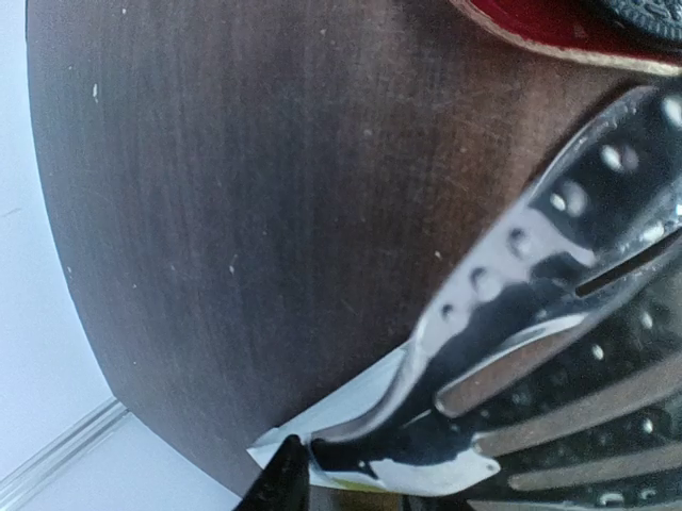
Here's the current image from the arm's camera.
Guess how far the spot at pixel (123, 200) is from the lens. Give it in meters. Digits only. 0.179
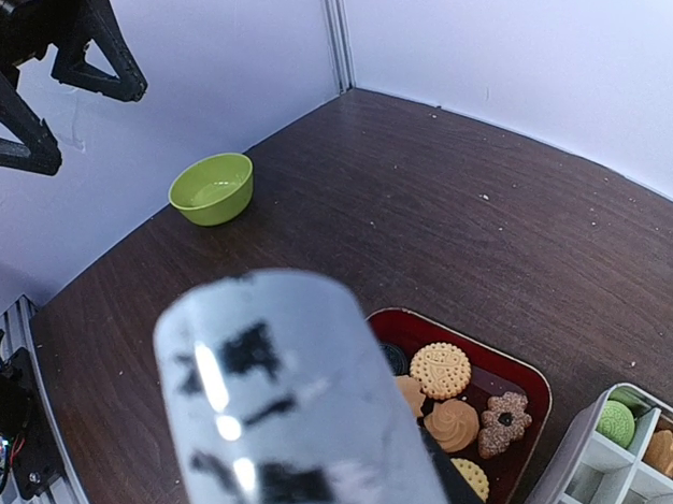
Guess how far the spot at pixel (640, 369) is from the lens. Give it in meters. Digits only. 0.233
